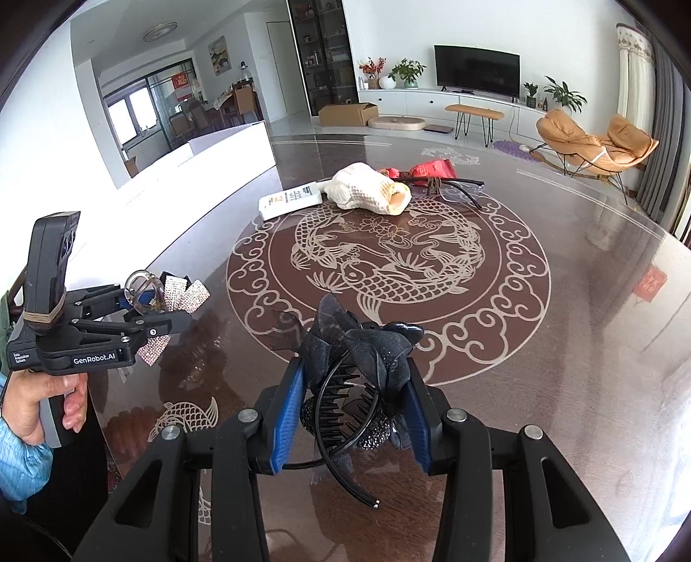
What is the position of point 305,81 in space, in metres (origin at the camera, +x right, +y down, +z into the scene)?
(-0.656, -3.219, 2.949)

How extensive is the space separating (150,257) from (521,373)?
478mm

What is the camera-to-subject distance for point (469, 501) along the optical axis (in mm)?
42

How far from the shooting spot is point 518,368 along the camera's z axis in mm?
161

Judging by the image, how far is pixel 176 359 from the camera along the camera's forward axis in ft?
0.678

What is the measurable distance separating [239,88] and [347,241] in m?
4.947

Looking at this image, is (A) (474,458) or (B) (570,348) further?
(B) (570,348)

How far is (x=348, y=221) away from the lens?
12.06 inches

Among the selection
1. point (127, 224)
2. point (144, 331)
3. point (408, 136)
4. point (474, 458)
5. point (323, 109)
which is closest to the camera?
point (474, 458)

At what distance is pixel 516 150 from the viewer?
1736 millimetres

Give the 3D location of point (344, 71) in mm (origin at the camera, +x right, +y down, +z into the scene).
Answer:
(-71, -3065, 2634)

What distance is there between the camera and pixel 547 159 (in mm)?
1576

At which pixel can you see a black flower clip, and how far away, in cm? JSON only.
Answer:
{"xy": [363, 359], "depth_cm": 10.7}

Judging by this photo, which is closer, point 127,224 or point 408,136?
point 127,224

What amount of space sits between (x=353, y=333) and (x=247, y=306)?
0.156 metres

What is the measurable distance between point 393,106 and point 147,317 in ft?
11.812

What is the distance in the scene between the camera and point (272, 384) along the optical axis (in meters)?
0.183

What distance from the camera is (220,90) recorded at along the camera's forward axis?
350.7 cm
